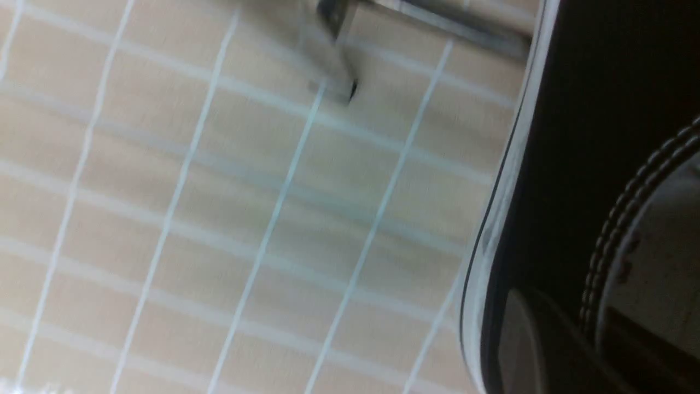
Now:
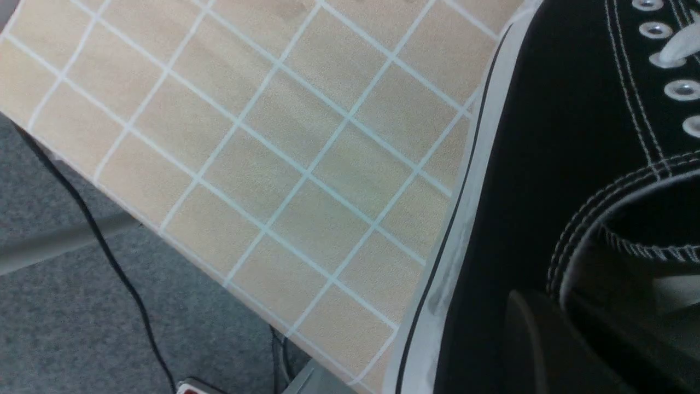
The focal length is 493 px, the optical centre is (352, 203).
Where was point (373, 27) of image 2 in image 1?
out of view
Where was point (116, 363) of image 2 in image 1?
out of view
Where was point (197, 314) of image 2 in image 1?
out of view
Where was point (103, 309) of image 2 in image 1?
out of view
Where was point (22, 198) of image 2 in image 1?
out of view
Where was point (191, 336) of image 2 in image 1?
out of view
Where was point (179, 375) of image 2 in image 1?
out of view
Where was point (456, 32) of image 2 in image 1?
out of view
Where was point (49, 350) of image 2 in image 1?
out of view
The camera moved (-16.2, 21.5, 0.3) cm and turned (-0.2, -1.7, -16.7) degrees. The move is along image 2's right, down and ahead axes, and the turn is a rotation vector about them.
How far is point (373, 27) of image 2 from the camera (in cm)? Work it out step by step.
Match in image 1: out of view, so can't triangulate
Depth ≈ 26.9 cm
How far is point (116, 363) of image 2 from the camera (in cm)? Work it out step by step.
Match in image 1: out of view, so can't triangulate
Depth ≈ 114.3 cm
